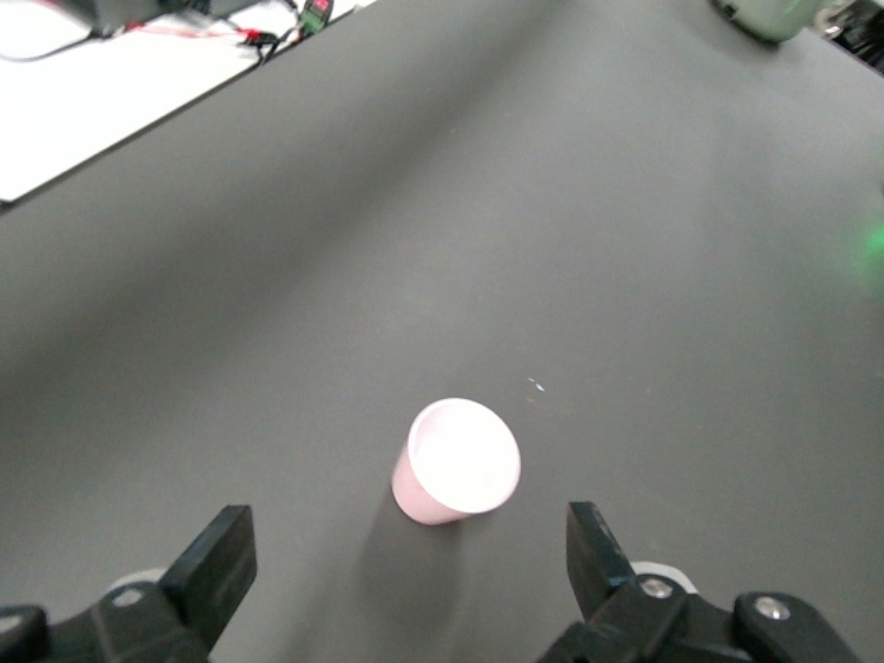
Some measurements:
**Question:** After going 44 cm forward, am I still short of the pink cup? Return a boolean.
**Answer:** false

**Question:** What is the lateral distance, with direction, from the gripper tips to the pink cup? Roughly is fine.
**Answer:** right: 2 cm

